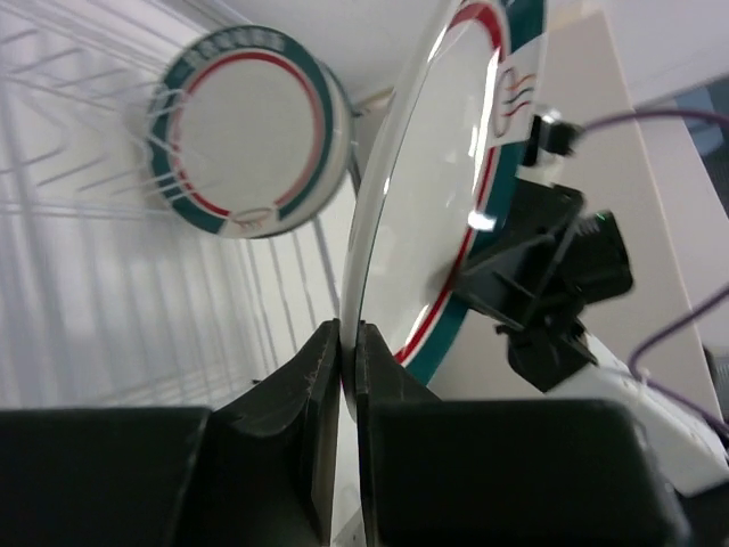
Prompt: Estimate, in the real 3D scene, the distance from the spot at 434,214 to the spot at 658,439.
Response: About 37.6 cm

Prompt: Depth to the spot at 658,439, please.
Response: About 41.8 cm

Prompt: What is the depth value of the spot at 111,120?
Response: About 41.9 cm

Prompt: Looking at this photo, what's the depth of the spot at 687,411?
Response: About 44.0 cm

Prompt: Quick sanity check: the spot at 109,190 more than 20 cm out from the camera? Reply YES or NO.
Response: YES

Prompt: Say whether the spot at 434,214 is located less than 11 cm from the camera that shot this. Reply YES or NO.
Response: NO

